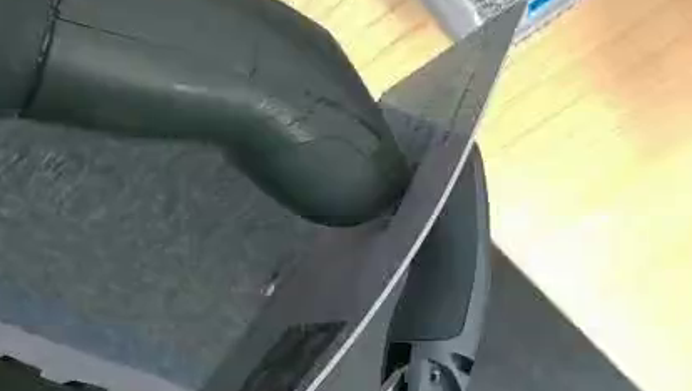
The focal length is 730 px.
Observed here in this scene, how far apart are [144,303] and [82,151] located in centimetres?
41.7

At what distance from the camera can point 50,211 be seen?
1258 millimetres

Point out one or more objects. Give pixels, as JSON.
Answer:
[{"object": "card", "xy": [375, 244]}]

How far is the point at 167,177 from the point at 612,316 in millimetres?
971

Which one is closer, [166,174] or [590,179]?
[590,179]

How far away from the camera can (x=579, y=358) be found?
2.02m

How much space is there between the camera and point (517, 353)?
1.93 metres

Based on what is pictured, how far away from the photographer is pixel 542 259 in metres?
0.35

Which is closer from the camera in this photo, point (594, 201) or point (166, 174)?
point (594, 201)

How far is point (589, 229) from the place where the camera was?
34.1cm

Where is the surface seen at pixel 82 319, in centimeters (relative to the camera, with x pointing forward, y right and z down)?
(148.4, -53.6, 25.6)

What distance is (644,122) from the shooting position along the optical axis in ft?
0.98

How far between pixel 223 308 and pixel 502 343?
768mm

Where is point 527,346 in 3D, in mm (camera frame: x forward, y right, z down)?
(1910, 494, 410)

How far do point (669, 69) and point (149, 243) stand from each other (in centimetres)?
119.0

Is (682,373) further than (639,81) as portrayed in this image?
Yes

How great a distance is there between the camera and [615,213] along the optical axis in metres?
0.34

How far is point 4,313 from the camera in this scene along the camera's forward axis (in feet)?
4.66
